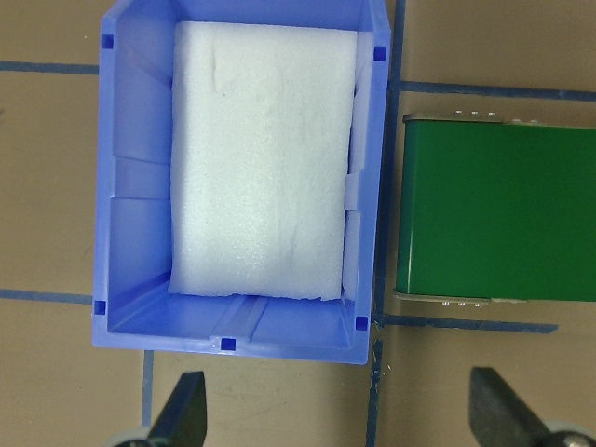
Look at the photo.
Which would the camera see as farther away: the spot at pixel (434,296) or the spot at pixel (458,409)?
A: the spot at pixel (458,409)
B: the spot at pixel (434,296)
A: the spot at pixel (458,409)
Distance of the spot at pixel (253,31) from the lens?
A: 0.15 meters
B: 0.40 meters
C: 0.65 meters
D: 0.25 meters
B: 0.40 meters
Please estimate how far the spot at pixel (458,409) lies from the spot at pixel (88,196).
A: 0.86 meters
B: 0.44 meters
B: 0.44 meters
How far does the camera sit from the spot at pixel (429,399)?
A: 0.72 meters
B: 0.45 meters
B: 0.45 meters
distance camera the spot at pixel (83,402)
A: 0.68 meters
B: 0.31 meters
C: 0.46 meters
C: 0.46 meters
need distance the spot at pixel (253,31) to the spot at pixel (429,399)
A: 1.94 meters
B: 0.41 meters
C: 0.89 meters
B: 0.41 meters
